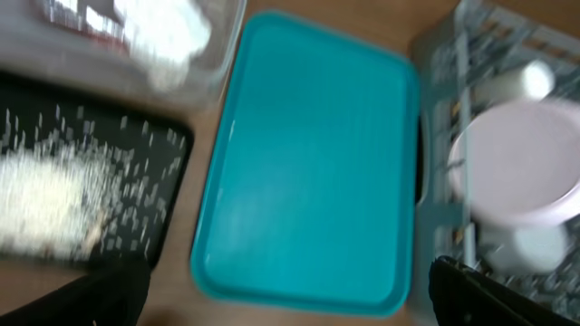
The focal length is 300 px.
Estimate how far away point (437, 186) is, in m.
0.43
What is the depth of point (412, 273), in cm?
43.3
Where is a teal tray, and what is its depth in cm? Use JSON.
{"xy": [303, 244], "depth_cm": 39.9}
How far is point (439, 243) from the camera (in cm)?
40.6
